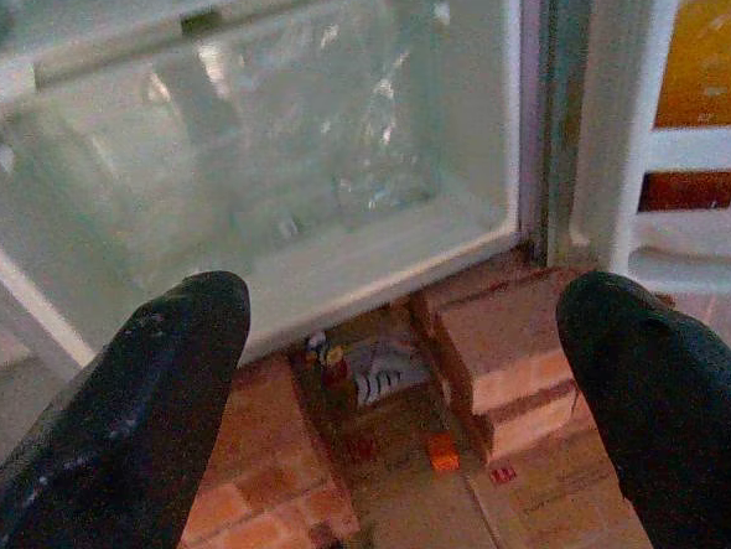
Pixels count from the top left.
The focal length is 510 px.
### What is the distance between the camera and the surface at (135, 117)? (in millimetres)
409 millimetres

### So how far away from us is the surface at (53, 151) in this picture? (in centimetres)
40.9 centimetres

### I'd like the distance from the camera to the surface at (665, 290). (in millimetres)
351 millimetres

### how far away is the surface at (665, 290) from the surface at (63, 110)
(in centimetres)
46.3 centimetres

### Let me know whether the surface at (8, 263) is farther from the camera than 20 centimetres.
Yes

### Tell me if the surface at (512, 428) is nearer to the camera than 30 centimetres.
No

